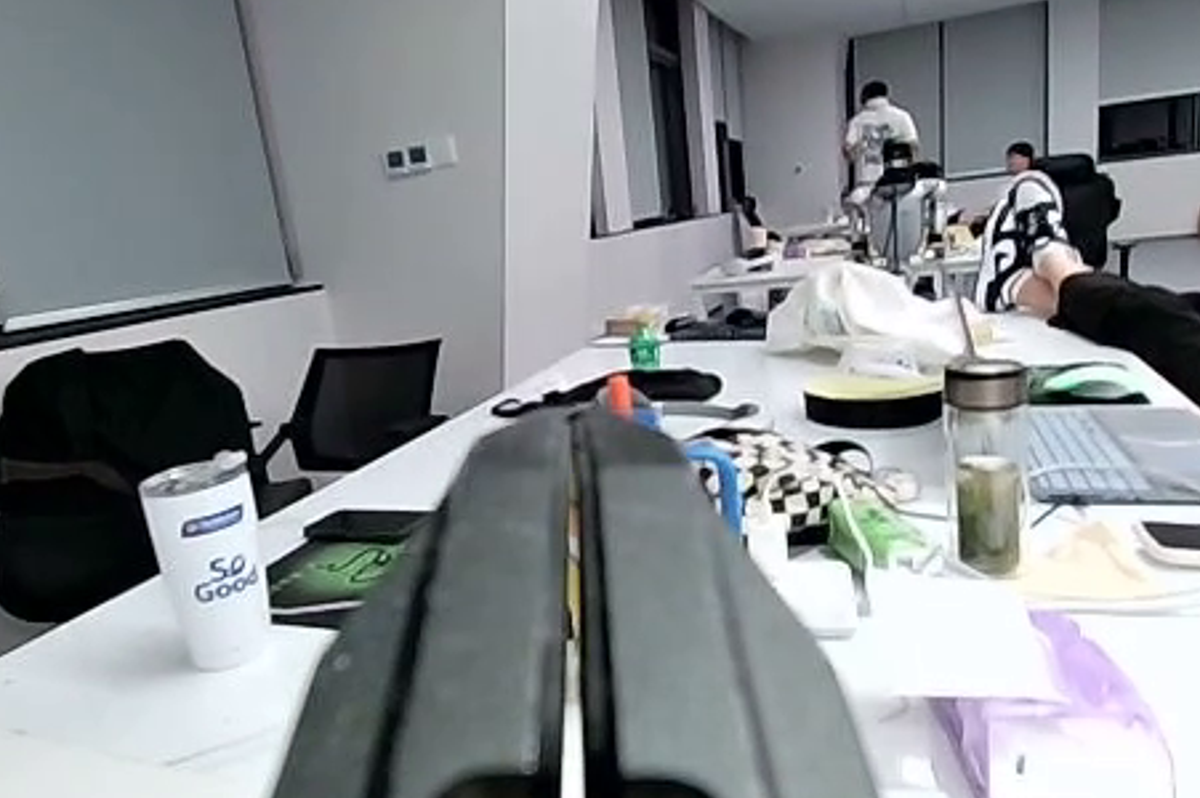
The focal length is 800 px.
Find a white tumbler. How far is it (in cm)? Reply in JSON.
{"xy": [203, 525], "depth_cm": 68.3}
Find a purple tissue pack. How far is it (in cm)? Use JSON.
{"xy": [1084, 754], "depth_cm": 43.6}
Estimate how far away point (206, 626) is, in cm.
70.4
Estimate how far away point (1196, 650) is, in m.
0.570
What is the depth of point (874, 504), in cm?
77.2
